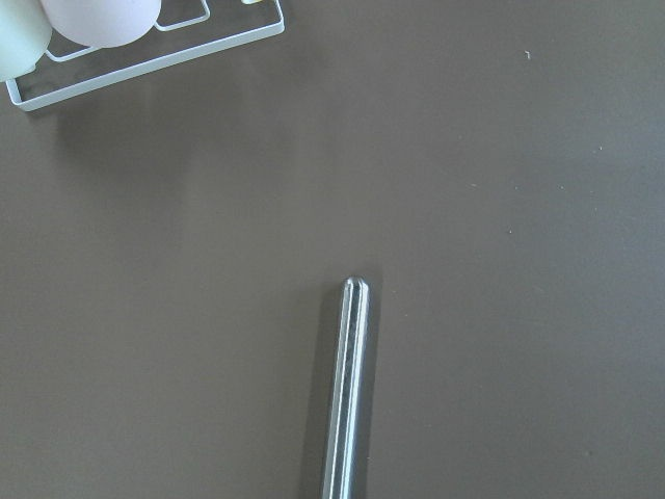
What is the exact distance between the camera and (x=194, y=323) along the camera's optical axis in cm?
38.8

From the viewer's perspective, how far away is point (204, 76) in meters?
0.40

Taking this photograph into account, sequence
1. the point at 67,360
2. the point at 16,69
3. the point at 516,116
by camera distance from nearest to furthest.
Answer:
the point at 16,69 < the point at 67,360 < the point at 516,116

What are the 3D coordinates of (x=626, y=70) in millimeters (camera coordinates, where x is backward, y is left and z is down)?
(-417, -254, -158)

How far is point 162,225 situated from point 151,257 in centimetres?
2.8

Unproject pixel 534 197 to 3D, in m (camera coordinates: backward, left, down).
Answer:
(-0.405, -0.169, -0.046)

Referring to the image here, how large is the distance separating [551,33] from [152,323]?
0.41 meters

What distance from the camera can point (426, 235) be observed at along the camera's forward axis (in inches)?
15.74

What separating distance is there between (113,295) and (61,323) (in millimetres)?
46

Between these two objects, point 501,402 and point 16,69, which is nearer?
point 16,69

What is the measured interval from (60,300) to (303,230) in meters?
0.20

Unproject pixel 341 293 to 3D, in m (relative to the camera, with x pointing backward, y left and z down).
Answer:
(-0.382, -0.007, 0.033)

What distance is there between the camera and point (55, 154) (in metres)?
0.39

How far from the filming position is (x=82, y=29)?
30.4 cm

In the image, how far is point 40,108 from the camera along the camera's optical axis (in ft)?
1.30

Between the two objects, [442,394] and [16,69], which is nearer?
[16,69]

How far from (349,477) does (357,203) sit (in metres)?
0.21

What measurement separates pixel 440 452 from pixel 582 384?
5.10 inches

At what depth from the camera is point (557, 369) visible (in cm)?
39.5

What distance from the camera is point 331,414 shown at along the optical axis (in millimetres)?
370

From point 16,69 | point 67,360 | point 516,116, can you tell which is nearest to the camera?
point 16,69

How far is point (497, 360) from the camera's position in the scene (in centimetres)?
39.4
